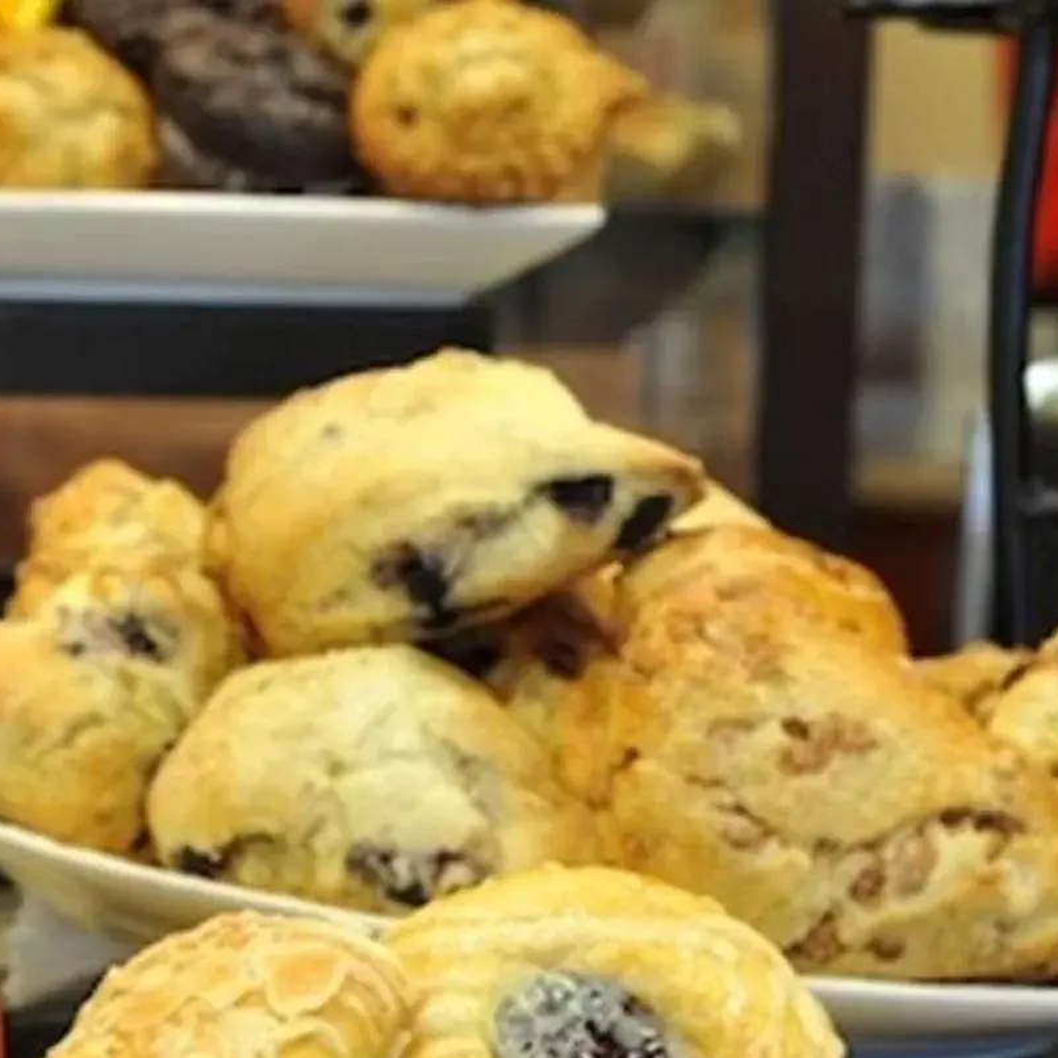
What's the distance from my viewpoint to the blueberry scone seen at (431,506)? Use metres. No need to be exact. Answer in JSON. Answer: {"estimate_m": 0.96}
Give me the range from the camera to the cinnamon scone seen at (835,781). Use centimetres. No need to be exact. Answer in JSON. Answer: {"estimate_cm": 93}
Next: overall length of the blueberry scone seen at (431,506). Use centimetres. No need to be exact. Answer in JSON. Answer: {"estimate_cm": 9}
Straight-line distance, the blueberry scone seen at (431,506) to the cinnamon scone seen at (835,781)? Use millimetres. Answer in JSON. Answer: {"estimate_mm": 91}
